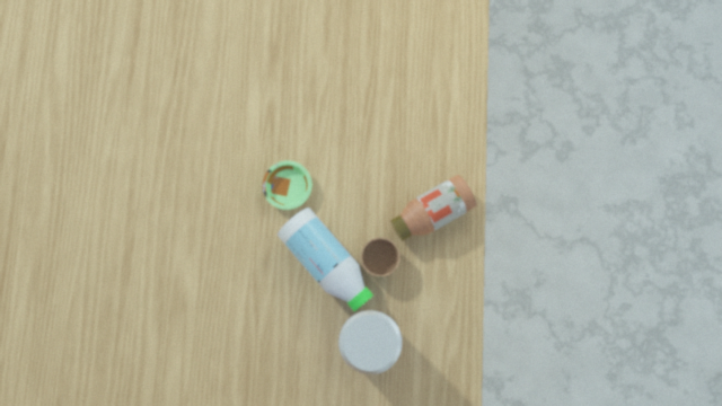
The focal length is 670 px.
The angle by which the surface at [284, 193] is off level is 0 degrees.
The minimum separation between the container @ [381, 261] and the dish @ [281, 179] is 3.7 inches.
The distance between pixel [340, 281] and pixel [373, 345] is 4.3 inches.
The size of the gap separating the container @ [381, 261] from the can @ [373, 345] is 1.7 inches.
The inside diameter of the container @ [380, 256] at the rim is 1.7 inches.
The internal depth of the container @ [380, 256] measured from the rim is 1.2 inches.
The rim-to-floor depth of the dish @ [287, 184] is 0.5 inches.
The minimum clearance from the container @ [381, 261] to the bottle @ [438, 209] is 0.4 inches.
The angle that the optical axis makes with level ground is 80 degrees.
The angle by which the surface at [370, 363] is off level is 0 degrees.
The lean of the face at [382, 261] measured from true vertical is 90 degrees.
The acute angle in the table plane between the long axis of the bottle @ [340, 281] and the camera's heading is 41 degrees.
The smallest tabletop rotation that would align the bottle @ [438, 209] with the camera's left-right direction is 30 degrees.
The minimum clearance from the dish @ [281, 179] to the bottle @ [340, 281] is 0.5 inches.
